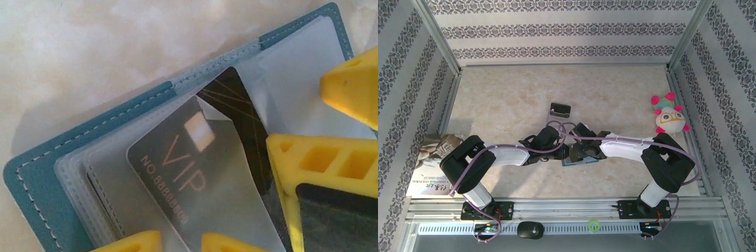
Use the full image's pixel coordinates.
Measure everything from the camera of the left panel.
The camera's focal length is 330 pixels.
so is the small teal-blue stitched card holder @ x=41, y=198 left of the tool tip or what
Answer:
Yes
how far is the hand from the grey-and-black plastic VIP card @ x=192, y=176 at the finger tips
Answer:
Around 2 cm
